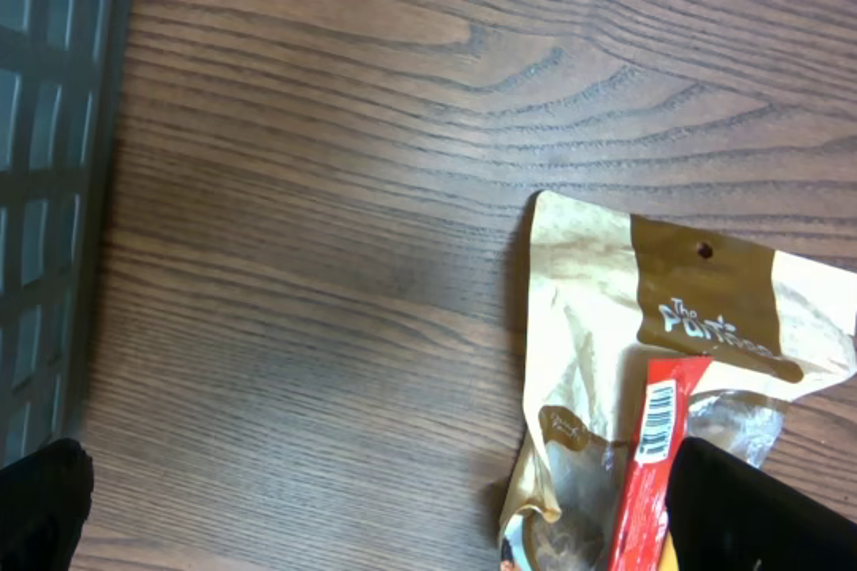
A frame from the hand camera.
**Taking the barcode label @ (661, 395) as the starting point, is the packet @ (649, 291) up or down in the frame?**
up

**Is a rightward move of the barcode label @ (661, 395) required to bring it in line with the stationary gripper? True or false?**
false

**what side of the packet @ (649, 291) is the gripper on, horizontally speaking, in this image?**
left

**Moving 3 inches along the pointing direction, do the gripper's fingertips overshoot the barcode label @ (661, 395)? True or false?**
false

